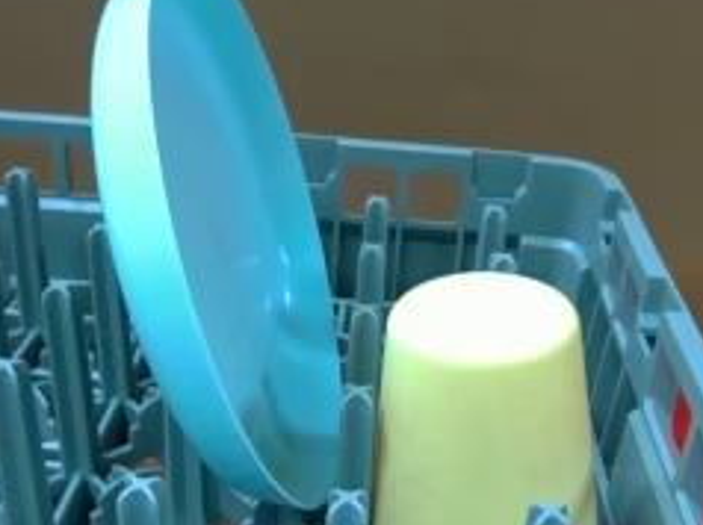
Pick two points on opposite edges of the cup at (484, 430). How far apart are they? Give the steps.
True size ≈ 6.2 cm
Edges: (379, 430), (589, 430)
Size in the image = 589 − 379 = 210 px
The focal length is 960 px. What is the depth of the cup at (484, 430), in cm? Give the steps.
Distance = focal length × true size / size in the image = 960 × 6.2 / 210 = 28.3 cm
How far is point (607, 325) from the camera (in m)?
0.42
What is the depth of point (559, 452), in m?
0.28
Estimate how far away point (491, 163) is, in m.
0.48
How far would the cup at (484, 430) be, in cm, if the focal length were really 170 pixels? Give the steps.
Distance = focal length × true size / size in the image = 170 × 6.2 / 210 = 5.0 cm
